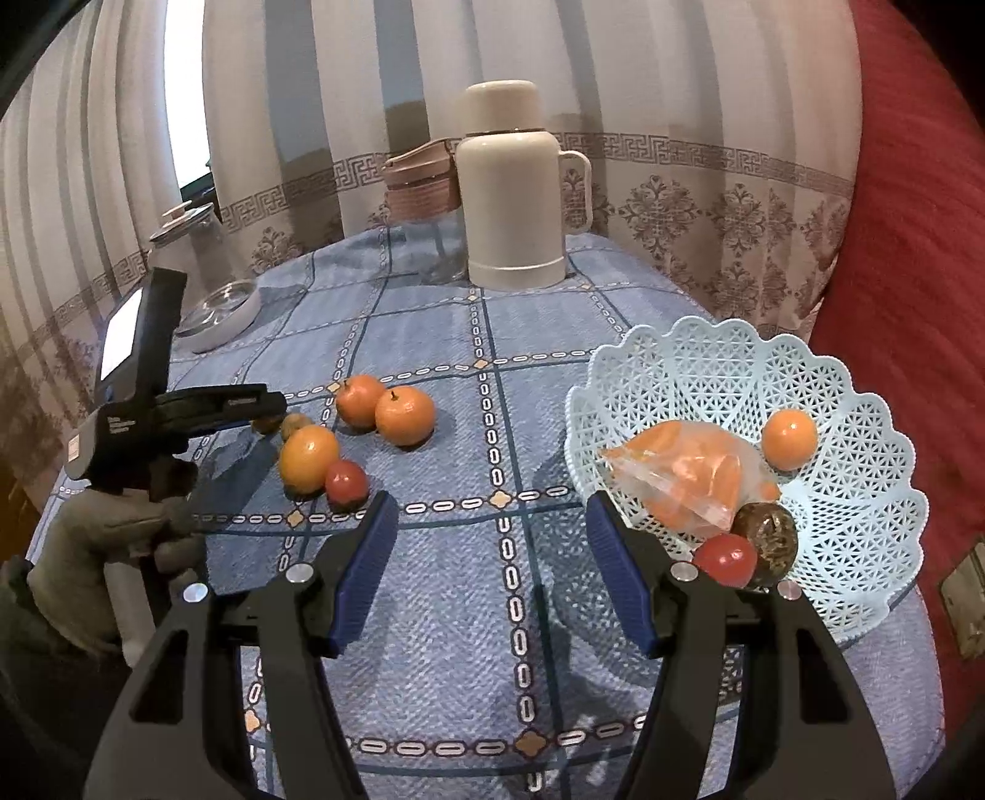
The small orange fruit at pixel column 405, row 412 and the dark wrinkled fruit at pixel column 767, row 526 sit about 21.2 centimetres from each other.
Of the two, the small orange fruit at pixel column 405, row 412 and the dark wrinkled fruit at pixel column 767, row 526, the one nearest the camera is the dark wrinkled fruit.
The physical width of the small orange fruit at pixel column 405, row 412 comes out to 3.9 centimetres.
